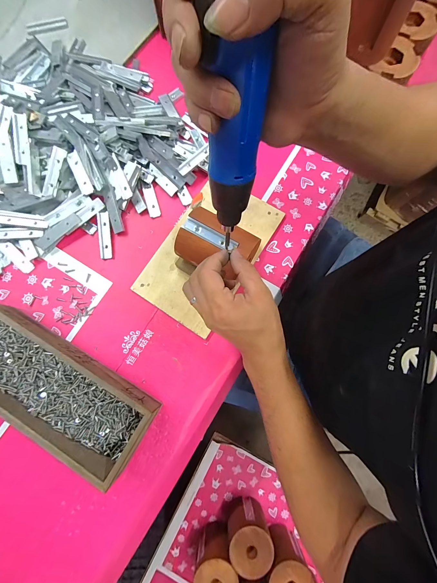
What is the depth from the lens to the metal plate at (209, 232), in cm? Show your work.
Edges: (185, 221), (234, 248)
Real size across the view ≈ 7.5 cm
Size in the image = √((234 - 185)² + (248 - 221)²) = 56 px
Focal length ≈ 260 px
Distance from the camera = focal length × real size / size in the image = 260 × 7.5 / 56 = 34.8 cm
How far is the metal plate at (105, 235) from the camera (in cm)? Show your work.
Edges: (102, 211), (107, 259)
Real size across the view ≈ 8.1 cm
Size in the image = √((107 - 102)² + (259 - 211)²) = 48 px
Distance from the camera = focal length × real size / size in the image = 260 × 8.1 / 48 = 43.9 cm
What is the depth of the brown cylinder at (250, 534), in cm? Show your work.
Edges: (248, 496), (253, 581)
Real size across the view ≈ 16.8 cm
Size in the image = √((253 - 248)² + (581 - 496)²) = 85 px
Distance from the camera = focal length × real size / size in the image = 260 × 16.8 / 85 = 51.4 cm
